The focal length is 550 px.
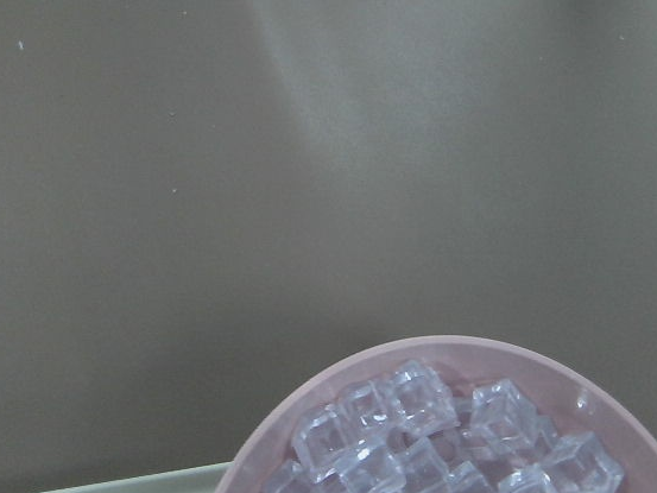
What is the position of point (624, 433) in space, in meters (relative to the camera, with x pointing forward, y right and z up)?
(0.226, 0.121, -0.076)

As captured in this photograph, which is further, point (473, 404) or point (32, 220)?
point (32, 220)

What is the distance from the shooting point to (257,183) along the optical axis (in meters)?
0.357

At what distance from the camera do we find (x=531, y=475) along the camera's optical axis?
9.69 inches

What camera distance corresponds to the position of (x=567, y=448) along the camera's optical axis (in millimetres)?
243

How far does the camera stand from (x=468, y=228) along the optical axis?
0.358 meters

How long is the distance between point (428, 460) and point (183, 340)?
0.497ft

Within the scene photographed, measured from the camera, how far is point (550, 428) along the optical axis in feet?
0.830

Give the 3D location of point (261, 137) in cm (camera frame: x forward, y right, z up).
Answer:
(37.0, -4.5, 7.3)

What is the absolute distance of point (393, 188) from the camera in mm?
364

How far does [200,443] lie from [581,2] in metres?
0.427

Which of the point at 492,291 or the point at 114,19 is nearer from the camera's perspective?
the point at 492,291

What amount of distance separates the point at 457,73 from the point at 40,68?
0.292 meters

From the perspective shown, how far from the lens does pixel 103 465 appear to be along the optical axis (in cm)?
29.2

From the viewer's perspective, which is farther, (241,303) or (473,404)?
(241,303)

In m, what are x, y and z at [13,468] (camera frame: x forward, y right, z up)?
(0.287, -0.164, -0.116)

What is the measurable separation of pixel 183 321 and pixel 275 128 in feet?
0.465

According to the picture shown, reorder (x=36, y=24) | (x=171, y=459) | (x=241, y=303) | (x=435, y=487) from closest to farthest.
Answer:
(x=435, y=487), (x=171, y=459), (x=241, y=303), (x=36, y=24)

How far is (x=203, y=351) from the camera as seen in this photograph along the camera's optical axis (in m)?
0.317

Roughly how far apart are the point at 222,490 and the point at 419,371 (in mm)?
95

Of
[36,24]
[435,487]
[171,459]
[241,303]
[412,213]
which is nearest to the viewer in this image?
[435,487]

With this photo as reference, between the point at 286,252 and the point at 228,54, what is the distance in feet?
0.511

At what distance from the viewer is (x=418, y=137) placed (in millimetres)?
380
